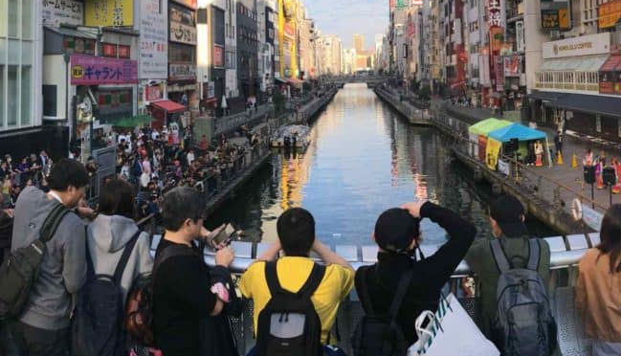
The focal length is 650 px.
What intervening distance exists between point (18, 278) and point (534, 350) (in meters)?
3.10

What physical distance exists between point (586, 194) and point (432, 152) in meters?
30.6

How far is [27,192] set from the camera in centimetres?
410

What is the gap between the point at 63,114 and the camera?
3196 cm

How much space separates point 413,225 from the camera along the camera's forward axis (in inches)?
137

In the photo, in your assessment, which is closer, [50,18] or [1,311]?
[1,311]

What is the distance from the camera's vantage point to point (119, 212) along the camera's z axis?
4.34 metres

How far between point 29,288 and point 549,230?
23528mm

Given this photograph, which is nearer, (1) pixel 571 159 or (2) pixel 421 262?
(2) pixel 421 262

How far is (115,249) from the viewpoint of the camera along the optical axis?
403 cm

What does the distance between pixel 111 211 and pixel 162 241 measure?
0.67 meters

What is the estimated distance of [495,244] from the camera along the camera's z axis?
12.8ft

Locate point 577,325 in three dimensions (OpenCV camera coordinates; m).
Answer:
(1.89, 1.05, 4.68)

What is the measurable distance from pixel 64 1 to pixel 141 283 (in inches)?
1474

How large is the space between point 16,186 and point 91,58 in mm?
17790

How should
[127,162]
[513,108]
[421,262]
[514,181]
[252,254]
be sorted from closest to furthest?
1. [421,262]
2. [252,254]
3. [127,162]
4. [514,181]
5. [513,108]

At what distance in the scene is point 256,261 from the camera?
3.68 m

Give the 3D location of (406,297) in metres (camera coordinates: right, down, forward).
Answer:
(0.51, 0.63, 3.50)

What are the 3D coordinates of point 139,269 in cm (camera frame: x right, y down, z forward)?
(-106, 56, 405)

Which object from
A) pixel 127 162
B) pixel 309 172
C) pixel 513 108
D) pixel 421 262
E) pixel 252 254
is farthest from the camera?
pixel 513 108

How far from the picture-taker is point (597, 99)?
39.8 m

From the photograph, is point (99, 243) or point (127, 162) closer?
point (99, 243)

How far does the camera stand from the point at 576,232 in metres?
21.3
